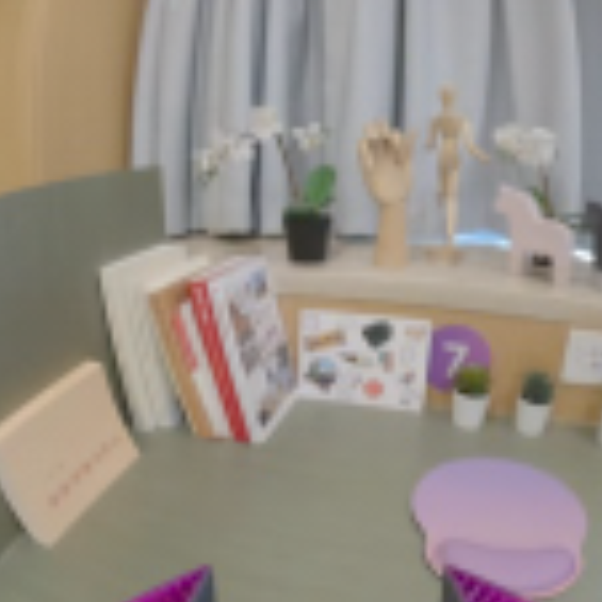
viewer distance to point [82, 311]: 24.0 in
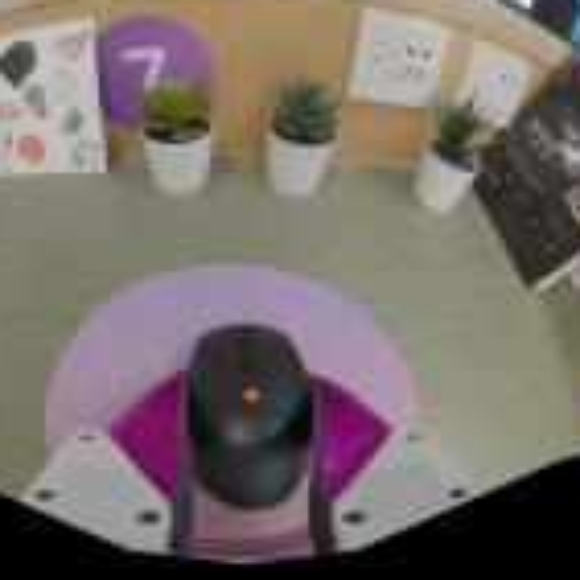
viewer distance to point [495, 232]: 13.1 in
